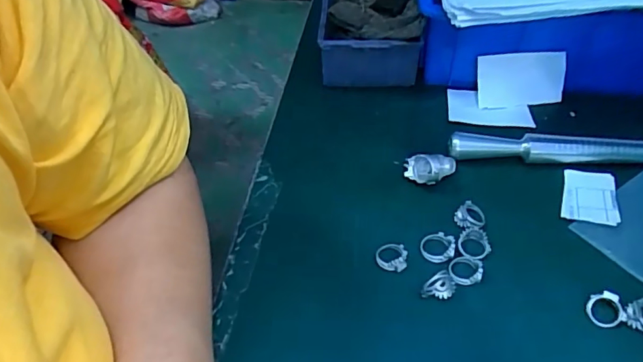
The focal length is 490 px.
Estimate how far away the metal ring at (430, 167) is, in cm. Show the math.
Opposite edges: (403, 166), (456, 166)
Real size ≈ 4.1 cm
Apparent size = 456 - 403 = 53 px
Depth = focal length × real size / apparent size = 490 × 4.1 / 53 = 37.9 cm
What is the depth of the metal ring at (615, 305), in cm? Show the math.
Opposite edges: (599, 293), (611, 327)
Real size ≈ 2.3 cm
Apparent size = √((611 - 599)² + (327 - 293)²) = 36 px
Depth = focal length × real size / apparent size = 490 × 2.3 / 36 = 31.3 cm
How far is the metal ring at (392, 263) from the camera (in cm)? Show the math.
Opposite edges: (375, 257), (407, 257)
Real size ≈ 2.2 cm
Apparent size = 407 - 375 = 32 px
Depth = focal length × real size / apparent size = 490 × 2.2 / 32 = 33.7 cm
